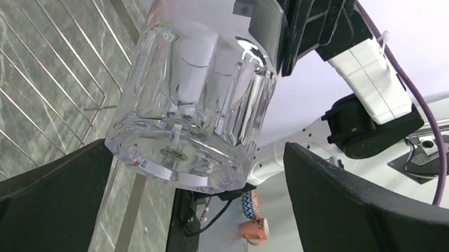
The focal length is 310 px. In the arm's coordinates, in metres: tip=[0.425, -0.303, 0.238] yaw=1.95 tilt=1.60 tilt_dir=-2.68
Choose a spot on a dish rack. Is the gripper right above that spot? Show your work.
Dish rack: at (47, 44)
Going straight down, the gripper lands at: (196, 147)
Offset right in the picture ≈ 0.008 m (measured in the arm's xy plane; from this camera angle, the point appears left of the landing spot)
Offset up in the picture ≈ 0.228 m
Picture right, in the arm's axes = (cos(yaw), sin(yaw)) = (cos(1.95), sin(1.95)) = (-0.370, 0.929)
Picture up, in the arm's axes = (-sin(yaw), cos(yaw)) = (-0.929, -0.370)
Move = offset right * picture right + offset up * picture up = 0.008 * (-0.370, 0.929) + 0.228 * (-0.929, -0.370) = (-0.215, -0.077) m
Target = tip + move = (0.425, -0.303) + (-0.215, -0.077) = (0.210, -0.380) m
Distance to move = sqrt((-0.215)^2 + (-0.077)^2) = 0.228 m
Lined up (within 0.02 m)? 0.228 >= 0.02, so no
